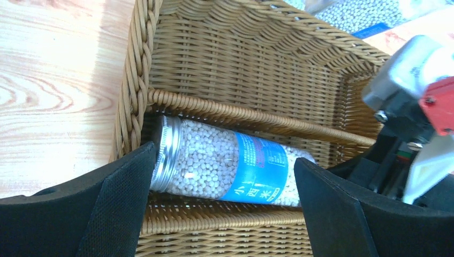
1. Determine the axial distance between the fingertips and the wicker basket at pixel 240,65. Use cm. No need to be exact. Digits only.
13
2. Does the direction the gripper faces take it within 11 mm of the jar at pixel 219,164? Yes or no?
no
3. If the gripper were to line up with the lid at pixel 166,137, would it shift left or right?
left
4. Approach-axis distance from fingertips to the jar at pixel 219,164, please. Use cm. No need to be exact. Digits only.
1
